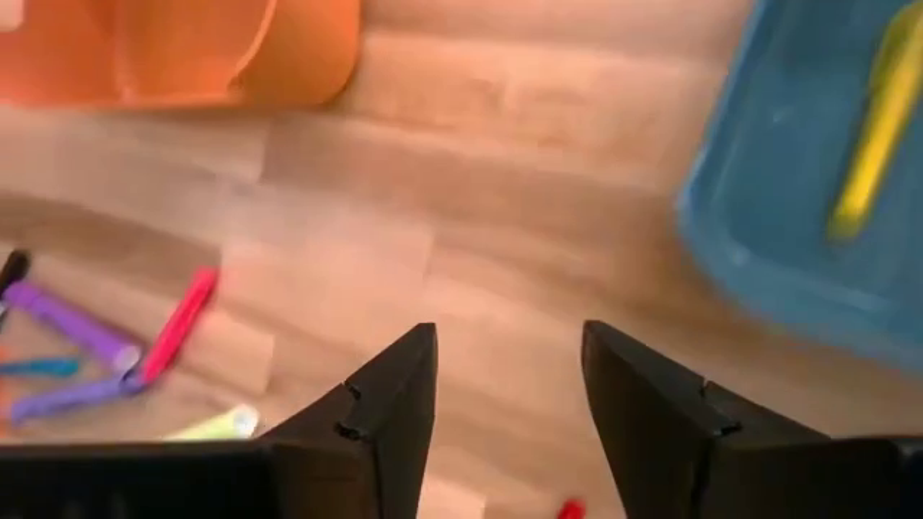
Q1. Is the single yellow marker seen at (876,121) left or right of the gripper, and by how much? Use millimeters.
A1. Maybe 141 millimeters to the right.

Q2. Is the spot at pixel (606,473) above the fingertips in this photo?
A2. No.

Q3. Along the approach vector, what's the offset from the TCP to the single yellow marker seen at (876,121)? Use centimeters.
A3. Looks like 8.6 centimeters.

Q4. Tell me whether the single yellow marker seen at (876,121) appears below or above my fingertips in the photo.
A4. The single yellow marker seen at (876,121) appears above the fingertips in the photo.

